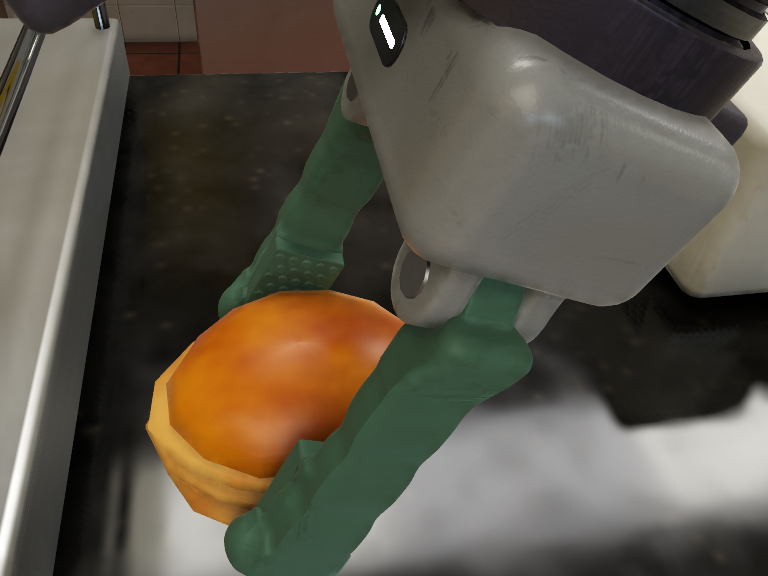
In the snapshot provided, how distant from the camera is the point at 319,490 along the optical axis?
13.9cm

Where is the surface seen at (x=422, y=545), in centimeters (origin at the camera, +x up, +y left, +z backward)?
(-10.8, -1.6, -28.7)

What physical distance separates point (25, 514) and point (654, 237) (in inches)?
8.59

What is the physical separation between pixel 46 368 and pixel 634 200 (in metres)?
0.241

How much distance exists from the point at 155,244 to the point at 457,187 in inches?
13.83

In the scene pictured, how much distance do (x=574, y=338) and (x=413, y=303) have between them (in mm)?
284

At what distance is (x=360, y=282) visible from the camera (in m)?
0.401

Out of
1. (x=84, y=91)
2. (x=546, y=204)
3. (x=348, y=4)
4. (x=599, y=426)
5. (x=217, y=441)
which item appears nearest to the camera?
(x=546, y=204)

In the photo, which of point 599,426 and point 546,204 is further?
point 599,426

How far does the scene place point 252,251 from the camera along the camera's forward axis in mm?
413

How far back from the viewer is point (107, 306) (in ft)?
1.220

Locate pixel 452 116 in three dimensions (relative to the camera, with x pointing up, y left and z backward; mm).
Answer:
(23, -9, -93)

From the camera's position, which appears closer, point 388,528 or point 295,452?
point 295,452

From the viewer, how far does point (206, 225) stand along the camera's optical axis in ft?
1.404

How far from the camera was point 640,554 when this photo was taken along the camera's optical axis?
291mm

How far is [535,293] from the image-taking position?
116 millimetres

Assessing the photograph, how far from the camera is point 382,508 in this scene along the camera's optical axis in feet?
0.488

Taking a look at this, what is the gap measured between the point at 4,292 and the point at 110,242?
0.122m

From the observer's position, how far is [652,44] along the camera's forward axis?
9.1 centimetres

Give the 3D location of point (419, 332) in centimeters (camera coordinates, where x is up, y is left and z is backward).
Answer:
(-0.8, -0.6, -11.9)

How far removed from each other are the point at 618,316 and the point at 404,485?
0.935ft

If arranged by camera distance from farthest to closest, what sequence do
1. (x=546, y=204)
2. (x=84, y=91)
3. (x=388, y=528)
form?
(x=84, y=91)
(x=388, y=528)
(x=546, y=204)

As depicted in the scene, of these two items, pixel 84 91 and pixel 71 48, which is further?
pixel 71 48
